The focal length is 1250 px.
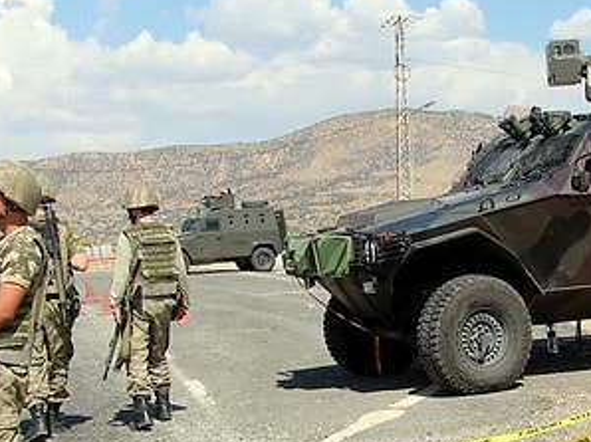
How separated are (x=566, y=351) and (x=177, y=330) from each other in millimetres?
6517

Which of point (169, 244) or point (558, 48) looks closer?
point (169, 244)

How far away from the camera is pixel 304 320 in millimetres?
17988

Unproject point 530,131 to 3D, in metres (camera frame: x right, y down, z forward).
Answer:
(2.12, -0.80, 11.26)

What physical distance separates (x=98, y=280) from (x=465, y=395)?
27.2m

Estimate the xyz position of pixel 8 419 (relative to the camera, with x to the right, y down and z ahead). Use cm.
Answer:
(-122, 85, 539)

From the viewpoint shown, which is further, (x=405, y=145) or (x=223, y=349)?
(x=405, y=145)

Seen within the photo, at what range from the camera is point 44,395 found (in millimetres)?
8904

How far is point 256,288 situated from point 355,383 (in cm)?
1521

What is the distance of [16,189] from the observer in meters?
5.43

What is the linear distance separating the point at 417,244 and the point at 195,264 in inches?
1035

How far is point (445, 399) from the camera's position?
967 centimetres

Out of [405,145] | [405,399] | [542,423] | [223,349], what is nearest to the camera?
[542,423]

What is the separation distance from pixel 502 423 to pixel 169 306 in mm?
2678

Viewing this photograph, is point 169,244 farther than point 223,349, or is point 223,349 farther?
point 223,349

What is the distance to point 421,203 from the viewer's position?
10824 mm

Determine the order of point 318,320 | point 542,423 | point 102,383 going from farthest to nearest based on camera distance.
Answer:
point 318,320 > point 102,383 > point 542,423

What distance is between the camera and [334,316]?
11288 mm

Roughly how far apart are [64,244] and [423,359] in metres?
2.90

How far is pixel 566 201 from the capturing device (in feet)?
33.0

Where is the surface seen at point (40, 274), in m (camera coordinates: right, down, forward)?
(-1.11, 0.24, 5.55)

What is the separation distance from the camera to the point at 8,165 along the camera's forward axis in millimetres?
5523

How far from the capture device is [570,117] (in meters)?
11.0
